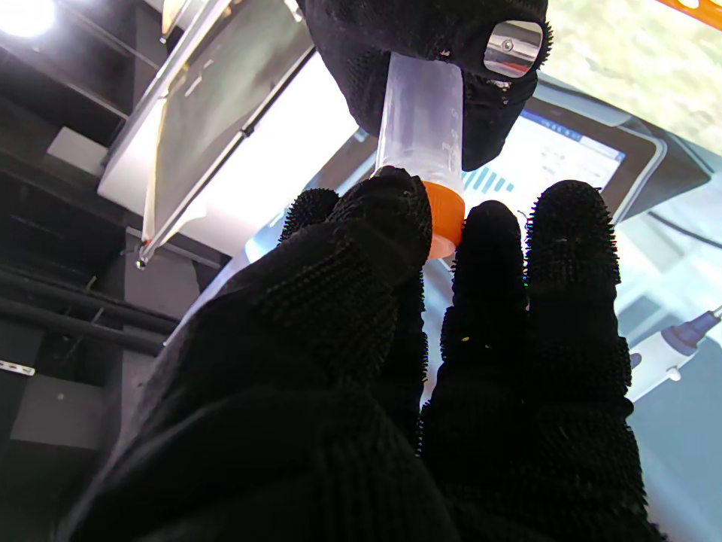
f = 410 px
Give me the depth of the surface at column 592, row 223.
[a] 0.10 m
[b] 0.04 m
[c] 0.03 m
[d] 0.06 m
a
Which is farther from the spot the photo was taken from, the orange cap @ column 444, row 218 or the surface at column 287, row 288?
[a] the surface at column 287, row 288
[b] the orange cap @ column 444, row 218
b
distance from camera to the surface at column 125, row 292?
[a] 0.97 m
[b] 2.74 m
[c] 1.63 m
b
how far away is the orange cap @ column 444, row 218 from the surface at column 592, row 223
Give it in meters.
0.04 m
